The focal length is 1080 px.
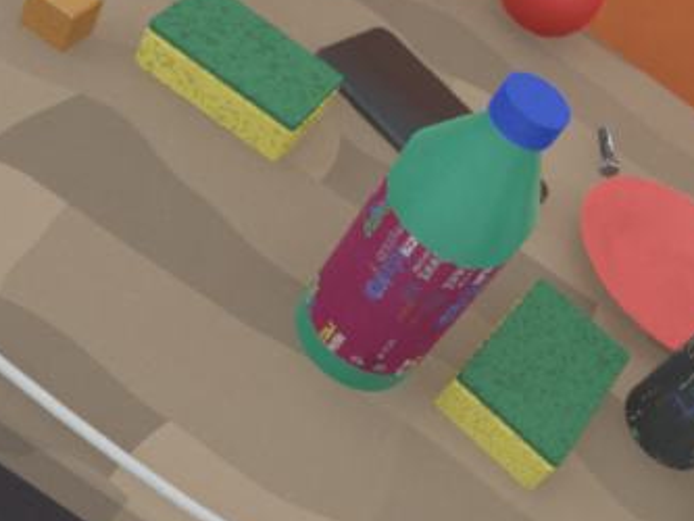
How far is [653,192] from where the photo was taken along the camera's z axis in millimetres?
687

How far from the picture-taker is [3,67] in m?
0.534

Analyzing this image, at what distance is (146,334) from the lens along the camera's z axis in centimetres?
47.6

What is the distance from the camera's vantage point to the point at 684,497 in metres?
0.555

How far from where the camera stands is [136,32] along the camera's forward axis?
59.2 centimetres

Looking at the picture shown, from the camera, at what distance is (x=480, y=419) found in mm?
507

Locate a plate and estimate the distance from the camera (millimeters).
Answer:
(663, 257), 670 millimeters

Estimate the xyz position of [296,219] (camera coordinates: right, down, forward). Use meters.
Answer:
(-0.025, -0.021, 0.557)

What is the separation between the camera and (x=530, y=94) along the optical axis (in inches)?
16.20

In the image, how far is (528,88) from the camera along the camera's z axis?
413 mm
